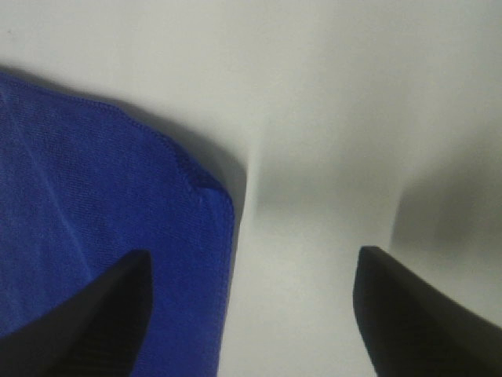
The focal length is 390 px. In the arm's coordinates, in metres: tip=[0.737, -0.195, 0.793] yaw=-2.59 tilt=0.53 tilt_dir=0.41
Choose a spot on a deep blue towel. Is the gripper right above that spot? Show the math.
Deep blue towel: pixel (96, 188)
Where the gripper would land: (305, 224)
Gap right in the image ≈ -0.108 m
Gap up in the image ≈ -0.002 m
Image right, in the arm's axes = (cos(yaw), sin(yaw)) = (cos(-2.59), sin(-2.59)) = (-0.852, -0.524)
Image up, in the arm's axes = (-sin(yaw), cos(yaw)) = (0.524, -0.852)
Move = gap right × image right + gap up × image up = -0.108 × (-0.852, -0.524) + (-0.002) × (0.524, -0.852) = (0.091, 0.058) m
Goal = tip + move = (0.737, -0.195) + (0.091, 0.058) = (0.828, -0.137) m
Length of the move = √(0.091² + 0.058²) = 0.108 m
Lined up (within 0.02 m)? 0.108 ≥ 0.02, so no
